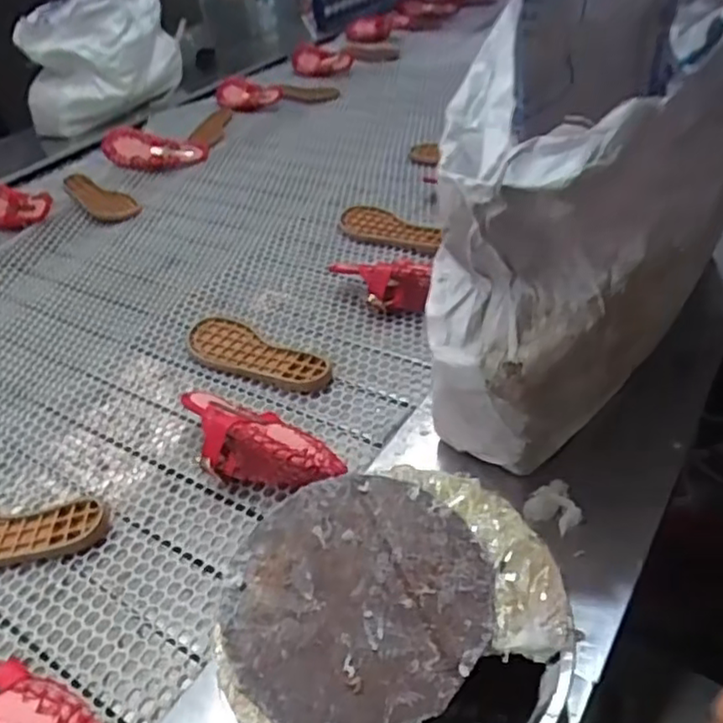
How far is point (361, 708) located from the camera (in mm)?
382

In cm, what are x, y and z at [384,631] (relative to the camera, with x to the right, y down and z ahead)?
(1.4, 16.9, 41.8)

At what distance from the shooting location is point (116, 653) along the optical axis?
53.1cm

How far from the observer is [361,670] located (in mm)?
398

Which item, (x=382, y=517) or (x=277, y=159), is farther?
(x=277, y=159)

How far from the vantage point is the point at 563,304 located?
51.4 cm

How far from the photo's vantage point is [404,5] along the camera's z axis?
1.637 metres

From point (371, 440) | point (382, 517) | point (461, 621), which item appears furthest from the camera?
point (371, 440)

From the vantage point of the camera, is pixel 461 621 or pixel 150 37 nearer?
pixel 461 621

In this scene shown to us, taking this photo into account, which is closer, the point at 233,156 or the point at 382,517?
the point at 382,517

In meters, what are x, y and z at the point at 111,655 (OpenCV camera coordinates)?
(-0.200, 0.235, 0.532)

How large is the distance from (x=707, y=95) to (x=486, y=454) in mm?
318

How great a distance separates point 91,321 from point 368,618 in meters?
0.661

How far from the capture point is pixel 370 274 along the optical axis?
32.99 inches

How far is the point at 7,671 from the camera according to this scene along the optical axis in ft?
1.622

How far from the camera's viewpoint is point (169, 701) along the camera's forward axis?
1.629ft

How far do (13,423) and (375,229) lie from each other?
561 mm

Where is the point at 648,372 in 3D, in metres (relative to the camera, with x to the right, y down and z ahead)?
(0.297, 0.012, 0.689)

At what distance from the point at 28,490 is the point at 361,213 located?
2.004 feet

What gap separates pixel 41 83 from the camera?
1.465 m

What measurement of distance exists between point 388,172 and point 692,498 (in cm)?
75.5

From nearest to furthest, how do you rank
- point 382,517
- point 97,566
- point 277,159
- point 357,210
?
point 382,517, point 97,566, point 357,210, point 277,159

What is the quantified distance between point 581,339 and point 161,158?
1033mm
